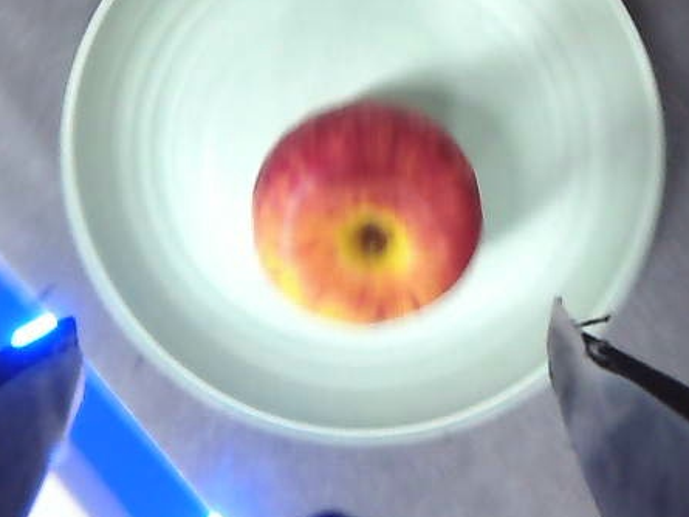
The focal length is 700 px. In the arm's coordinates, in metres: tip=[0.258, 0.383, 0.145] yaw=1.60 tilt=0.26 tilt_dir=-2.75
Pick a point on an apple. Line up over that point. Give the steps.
Apple: at (367, 220)
Where the gripper would land: (340, 263)
Gap right in the image ≈ 0.007 m
Gap up in the image ≈ 0.013 m
Image right, in the arm's axes = (cos(yaw), sin(yaw)) = (cos(1.60), sin(1.60)) = (-0.029, 1.000)
Image up, in the arm's axes = (-sin(yaw), cos(yaw)) = (-1.000, -0.029)
Move = gap right * image right + gap up * image up = 0.007 * (-0.029, 1.000) + 0.013 * (-1.000, -0.029) = (-0.013, 0.007) m
Goal = tip + move = (0.258, 0.383) + (-0.013, 0.007) = (0.245, 0.390) m
Length of the move = sqrt((-0.013)^2 + 0.007^2) = 0.015 m
Lined up before moving (within 0.02 m)? 0.015 < 0.02, so yes
